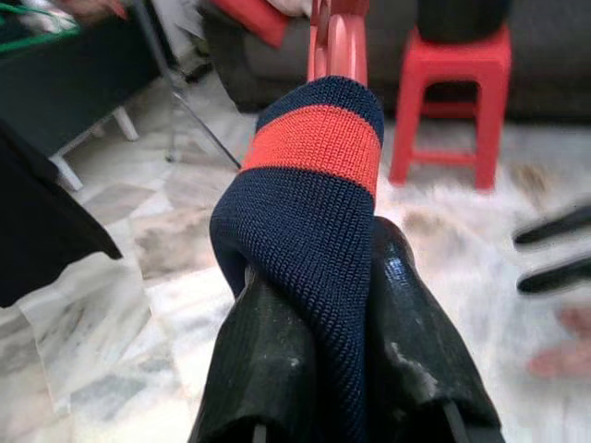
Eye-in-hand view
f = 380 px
Question: Is it more than 14 centimetres from the camera to the spot at column 297, row 311?
Answer: nope

Question: Identify whichever of the spot at column 379, row 268 and the spot at column 474, row 269 lies farther from the camera.
Answer: spot at column 474, row 269

Question: Which has the larger depth value, the spot at column 114, row 406 or the spot at column 127, row 296?
Answer: spot at column 127, row 296

Question: how far away is the spot at column 412, row 68 from the camera in this shot
(in centimeters) Leave out the unit.
Answer: 104.4

Question: Give me the range from the camera to the spot at column 501, row 87. (in centimeters) Leave out the unit.
Answer: 100.0

